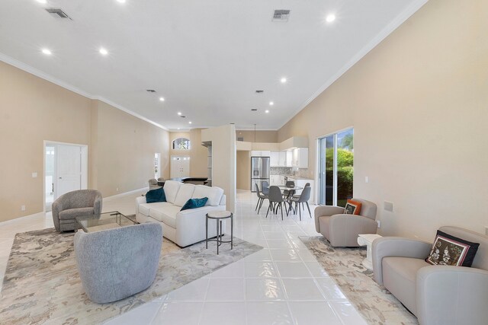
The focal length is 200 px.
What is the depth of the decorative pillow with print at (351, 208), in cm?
359.5
